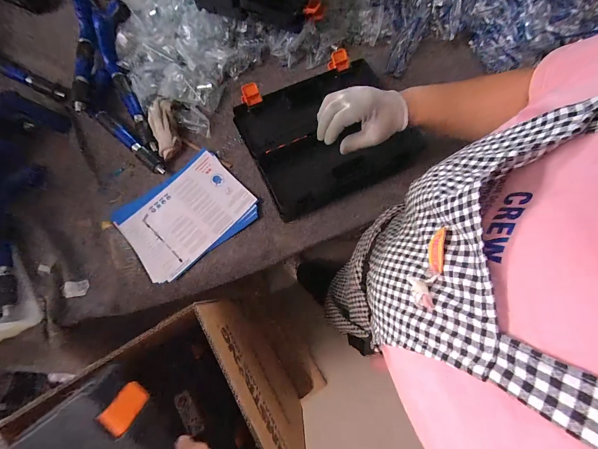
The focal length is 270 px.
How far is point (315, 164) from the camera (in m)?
0.595
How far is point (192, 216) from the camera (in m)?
0.602
